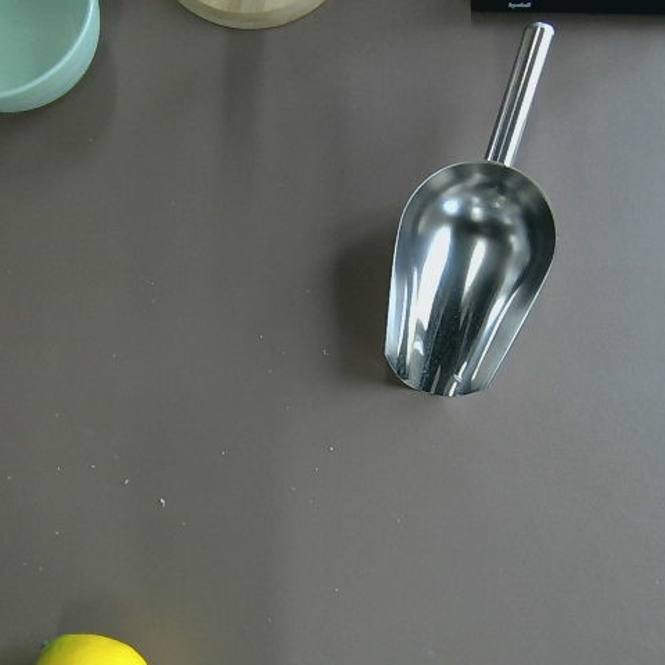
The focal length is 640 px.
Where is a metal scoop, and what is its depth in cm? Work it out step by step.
Location: (475, 232)
Endpoints: (411, 197), (552, 217)
Size in the image = sqrt((552 - 411)**2 + (217 - 197)**2) = 142 px
Real size ~ 8.6 cm
Depth = focal length * real size / size in the image = 640 * 8.6 / 142 = 38.8 cm
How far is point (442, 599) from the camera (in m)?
0.398
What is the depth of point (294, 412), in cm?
41.8
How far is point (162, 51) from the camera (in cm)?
46.2
